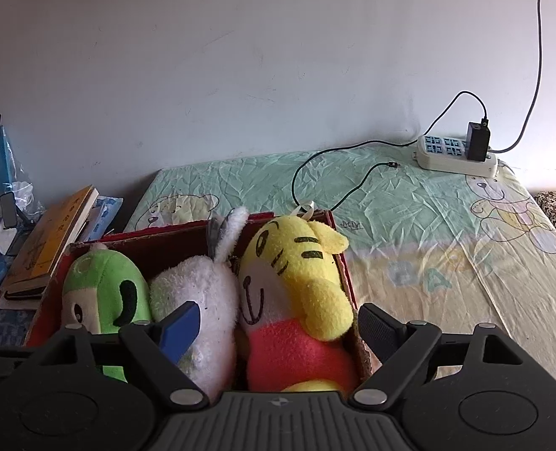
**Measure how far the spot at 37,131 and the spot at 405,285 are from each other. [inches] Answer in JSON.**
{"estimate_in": 33.4}

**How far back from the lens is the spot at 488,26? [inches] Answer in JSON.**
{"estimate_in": 17.2}

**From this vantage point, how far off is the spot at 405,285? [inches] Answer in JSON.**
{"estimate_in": 14.2}

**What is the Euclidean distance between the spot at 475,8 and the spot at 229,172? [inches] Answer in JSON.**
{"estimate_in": 24.6}

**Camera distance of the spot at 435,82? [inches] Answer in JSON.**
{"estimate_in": 21.1}

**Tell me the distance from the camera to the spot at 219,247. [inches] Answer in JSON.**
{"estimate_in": 9.5}

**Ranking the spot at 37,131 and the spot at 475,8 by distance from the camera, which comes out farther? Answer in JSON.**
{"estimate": "spot at 37,131"}

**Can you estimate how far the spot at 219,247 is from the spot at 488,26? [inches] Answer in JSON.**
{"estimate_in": 26.3}

